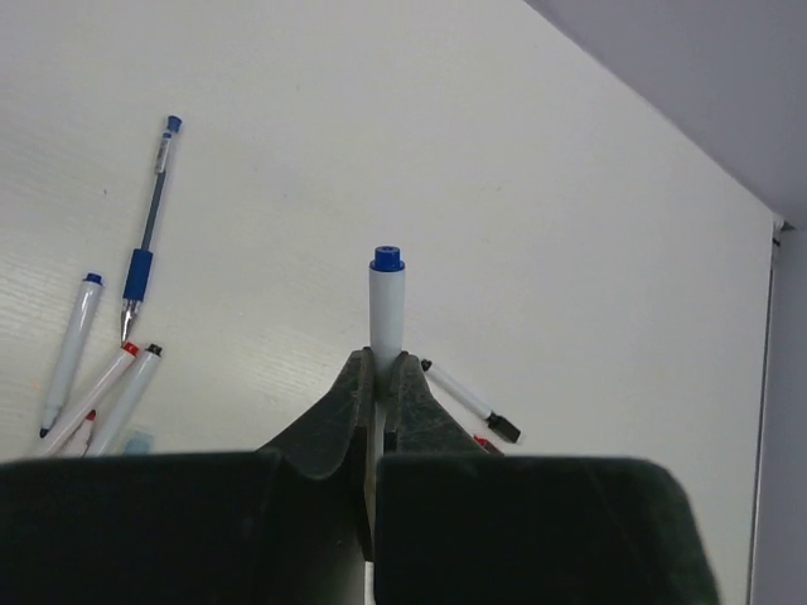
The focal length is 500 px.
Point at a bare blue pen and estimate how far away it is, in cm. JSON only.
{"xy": [141, 255], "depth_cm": 27.6}
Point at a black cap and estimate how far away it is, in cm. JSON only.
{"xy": [499, 425], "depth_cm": 38.7}
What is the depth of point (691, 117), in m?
0.551
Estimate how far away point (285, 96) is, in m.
0.335
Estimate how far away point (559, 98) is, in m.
0.473
